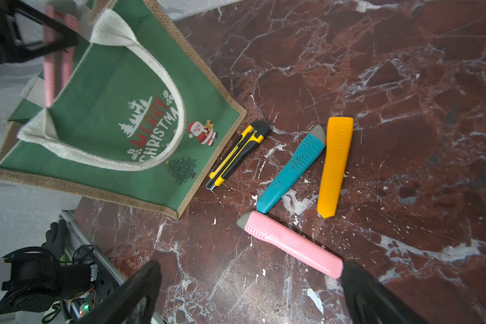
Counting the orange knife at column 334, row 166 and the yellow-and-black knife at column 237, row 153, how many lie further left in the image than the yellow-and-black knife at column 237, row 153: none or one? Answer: None.
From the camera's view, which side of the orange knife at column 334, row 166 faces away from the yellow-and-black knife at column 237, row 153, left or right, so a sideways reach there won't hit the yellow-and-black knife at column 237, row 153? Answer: Right.
